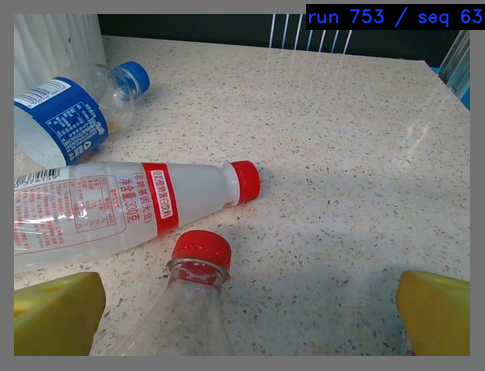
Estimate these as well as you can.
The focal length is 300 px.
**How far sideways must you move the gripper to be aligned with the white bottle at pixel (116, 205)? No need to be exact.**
Left by 7 cm

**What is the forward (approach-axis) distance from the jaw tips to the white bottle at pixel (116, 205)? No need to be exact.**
7 cm

